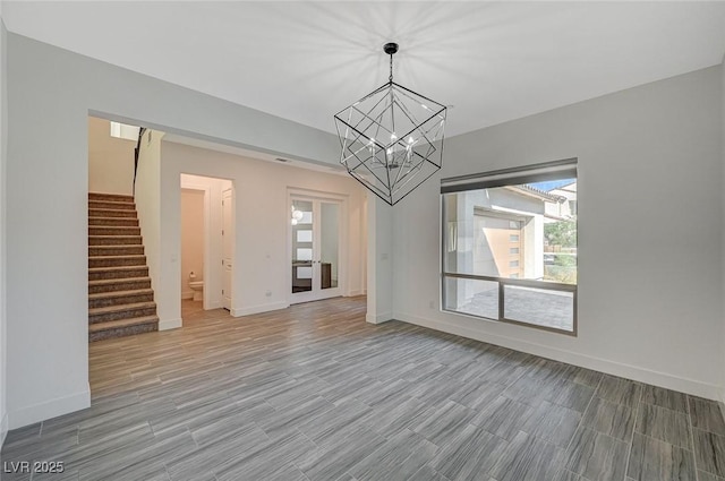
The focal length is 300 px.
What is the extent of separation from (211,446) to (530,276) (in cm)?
364

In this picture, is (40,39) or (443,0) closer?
(443,0)

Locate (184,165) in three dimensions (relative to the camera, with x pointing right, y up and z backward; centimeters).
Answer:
(-286, 120, -484)

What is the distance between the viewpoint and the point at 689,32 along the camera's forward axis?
2.15 metres

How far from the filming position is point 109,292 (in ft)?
15.8

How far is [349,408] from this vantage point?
2.50 meters

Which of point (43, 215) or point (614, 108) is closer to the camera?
point (43, 215)

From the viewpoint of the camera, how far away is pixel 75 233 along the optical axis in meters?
2.46

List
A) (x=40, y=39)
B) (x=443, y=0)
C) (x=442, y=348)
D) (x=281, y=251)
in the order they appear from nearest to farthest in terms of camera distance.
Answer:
(x=443, y=0) < (x=40, y=39) < (x=442, y=348) < (x=281, y=251)

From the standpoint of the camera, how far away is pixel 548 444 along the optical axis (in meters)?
2.06

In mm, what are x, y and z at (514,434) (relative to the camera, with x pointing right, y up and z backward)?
(1095, -1392, -2170)

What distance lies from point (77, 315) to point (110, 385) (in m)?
0.85

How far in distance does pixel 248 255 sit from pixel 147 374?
2.71 meters

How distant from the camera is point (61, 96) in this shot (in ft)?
7.86

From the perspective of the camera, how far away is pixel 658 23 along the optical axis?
6.74 ft

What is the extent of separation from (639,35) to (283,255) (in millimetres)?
5603

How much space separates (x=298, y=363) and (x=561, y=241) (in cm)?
331

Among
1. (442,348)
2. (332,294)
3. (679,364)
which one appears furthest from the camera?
(332,294)

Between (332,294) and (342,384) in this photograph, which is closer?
(342,384)

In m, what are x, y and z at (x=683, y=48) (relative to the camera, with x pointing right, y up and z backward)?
(2.48, 1.49, -2.33)

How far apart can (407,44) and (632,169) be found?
8.30 ft

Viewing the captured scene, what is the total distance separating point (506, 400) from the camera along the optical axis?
2619 mm

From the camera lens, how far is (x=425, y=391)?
278 cm
